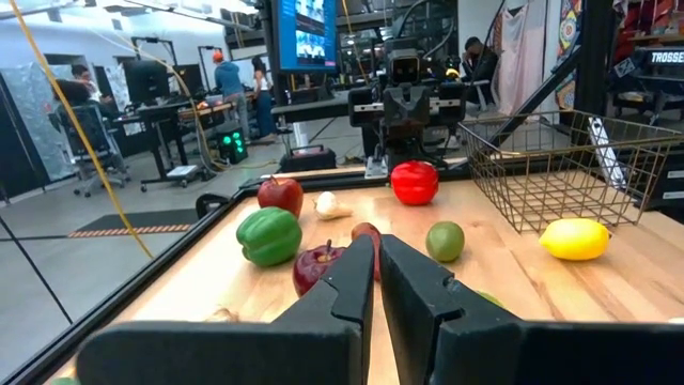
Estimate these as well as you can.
distance from the surface at [148, 107] to the surface at [153, 182]?
About 0.88 m.

Please tell me the depth of the surface at [123, 141] as seen from the camera.
About 4.57 m.

How far away from the viewer does the surface at [384, 184] sit?
About 0.79 m.

